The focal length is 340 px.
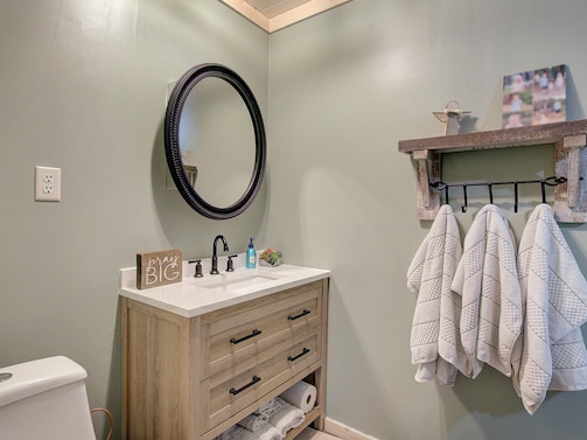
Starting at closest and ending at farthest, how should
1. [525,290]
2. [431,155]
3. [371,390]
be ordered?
[525,290], [431,155], [371,390]

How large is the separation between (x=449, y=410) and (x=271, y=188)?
1513 millimetres

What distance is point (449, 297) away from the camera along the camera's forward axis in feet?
4.61

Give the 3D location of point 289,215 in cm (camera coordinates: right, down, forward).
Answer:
(-2, -3, 209)

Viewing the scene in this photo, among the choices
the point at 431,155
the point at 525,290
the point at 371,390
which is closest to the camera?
the point at 525,290

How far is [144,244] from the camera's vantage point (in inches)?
61.4

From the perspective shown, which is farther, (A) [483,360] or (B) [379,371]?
(B) [379,371]

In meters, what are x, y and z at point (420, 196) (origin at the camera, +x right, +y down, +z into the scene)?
(0.60, -0.11, 1.56)

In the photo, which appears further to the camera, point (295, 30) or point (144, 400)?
point (295, 30)

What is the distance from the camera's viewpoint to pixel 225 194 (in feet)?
6.07

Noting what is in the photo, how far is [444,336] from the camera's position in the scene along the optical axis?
1381 millimetres

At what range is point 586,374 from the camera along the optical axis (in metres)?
1.18

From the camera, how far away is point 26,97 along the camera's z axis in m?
1.19

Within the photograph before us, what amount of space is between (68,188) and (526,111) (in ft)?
5.97

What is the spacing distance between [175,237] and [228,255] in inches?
13.6

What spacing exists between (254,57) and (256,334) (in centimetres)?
165

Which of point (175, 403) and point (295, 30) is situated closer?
point (175, 403)

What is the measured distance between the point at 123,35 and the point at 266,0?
93 centimetres

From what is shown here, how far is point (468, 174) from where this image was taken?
1.49 meters

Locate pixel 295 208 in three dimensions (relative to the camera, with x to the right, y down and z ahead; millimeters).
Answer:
(15, -75, 2065)

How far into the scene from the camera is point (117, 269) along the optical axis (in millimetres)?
1463

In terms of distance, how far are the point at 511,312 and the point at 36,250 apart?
1.74 m

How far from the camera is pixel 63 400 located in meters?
1.00
